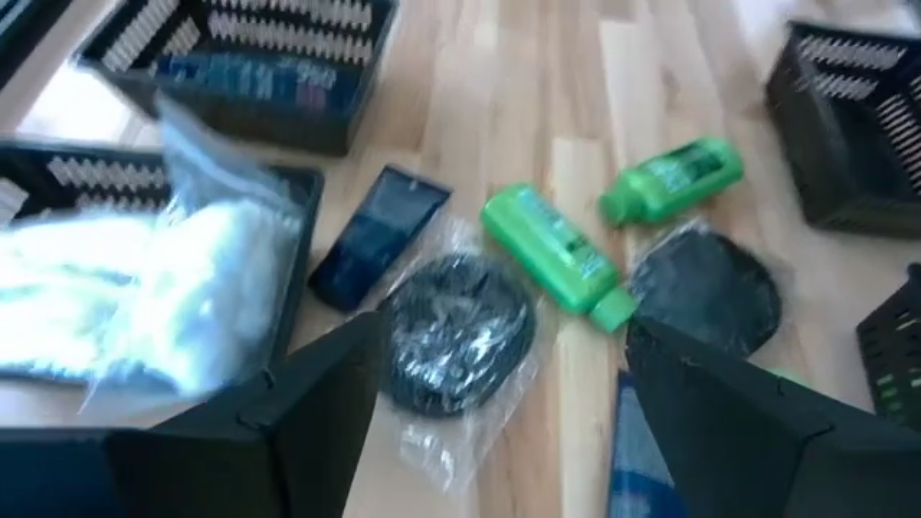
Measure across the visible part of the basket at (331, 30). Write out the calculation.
True size ≈ 14.5 cm
Edges: (104, 77), (374, 77)
Size in pixels = 374 - 104 = 270 px
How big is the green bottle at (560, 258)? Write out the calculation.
True size ≈ 9.6 cm
Edges: (497, 195), (623, 321)
Size in pixels = √((623 - 497)² + (321 - 195)²) = 178 px
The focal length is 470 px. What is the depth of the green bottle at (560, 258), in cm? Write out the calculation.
Distance = focal length · true size / size in pixels = 470 · 9.6 / 178 = 25.3 cm
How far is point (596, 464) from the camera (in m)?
0.221
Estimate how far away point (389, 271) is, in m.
0.255
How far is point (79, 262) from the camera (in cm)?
18.1
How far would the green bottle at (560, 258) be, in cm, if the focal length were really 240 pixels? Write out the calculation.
Distance = focal length · true size / size in pixels = 240 · 9.6 / 178 = 12.9 cm
